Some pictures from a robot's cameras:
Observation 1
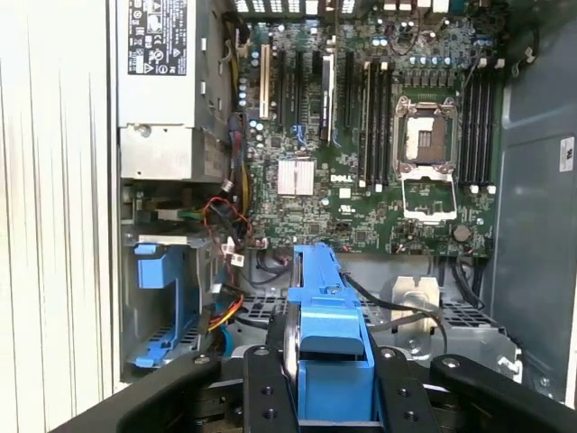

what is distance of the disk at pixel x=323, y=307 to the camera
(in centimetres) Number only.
11.1
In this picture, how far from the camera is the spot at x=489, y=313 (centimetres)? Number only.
45.0
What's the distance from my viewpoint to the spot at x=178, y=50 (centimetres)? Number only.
29.3
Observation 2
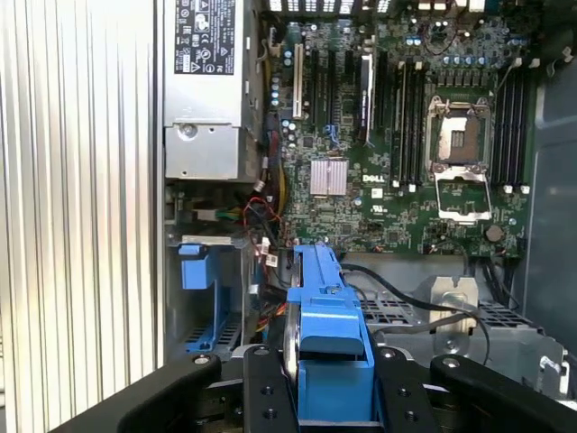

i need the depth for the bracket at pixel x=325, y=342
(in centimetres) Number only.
9.6
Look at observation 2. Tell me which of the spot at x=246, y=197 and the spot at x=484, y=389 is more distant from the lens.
spot at x=246, y=197
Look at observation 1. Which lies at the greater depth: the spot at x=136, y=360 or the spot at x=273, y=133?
spot at x=273, y=133
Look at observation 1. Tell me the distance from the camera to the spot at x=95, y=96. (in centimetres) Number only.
47.0
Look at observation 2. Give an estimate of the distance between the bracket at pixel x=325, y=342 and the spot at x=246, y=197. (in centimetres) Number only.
35.6
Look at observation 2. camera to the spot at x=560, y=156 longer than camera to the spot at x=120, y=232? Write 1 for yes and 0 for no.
0
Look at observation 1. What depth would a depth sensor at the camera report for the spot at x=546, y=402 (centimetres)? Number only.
8.3
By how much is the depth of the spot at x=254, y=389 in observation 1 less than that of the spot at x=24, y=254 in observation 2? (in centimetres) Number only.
40.1
